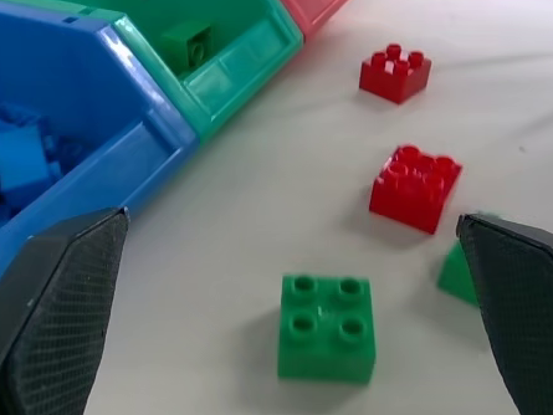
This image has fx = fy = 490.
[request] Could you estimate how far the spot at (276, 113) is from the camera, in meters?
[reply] Roughly 0.297 m.
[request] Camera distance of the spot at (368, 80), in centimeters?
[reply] Roughly 31.5 cm.
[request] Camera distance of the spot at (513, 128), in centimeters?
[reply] Roughly 28.4 cm.
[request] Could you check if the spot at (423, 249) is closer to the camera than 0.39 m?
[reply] Yes.
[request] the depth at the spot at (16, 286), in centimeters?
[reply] Roughly 6.6 cm.
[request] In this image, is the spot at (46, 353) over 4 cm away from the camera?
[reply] Yes.
